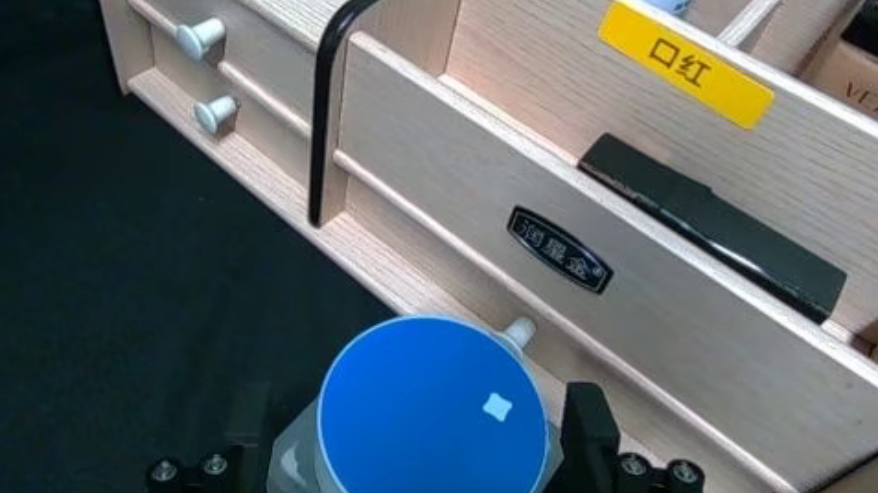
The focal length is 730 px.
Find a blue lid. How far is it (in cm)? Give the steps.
Pixel: (429, 412)
Endpoints: (317, 429), (545, 429)
Apparent span = 545 - 317 = 228 px
True span ~ 5.3 cm
Distance = focal length * true span / apparent span = 730 * 5.3 / 228 = 17.0 cm
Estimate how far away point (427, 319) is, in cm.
18.6
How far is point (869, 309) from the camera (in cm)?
19.7
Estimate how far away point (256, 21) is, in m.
0.228
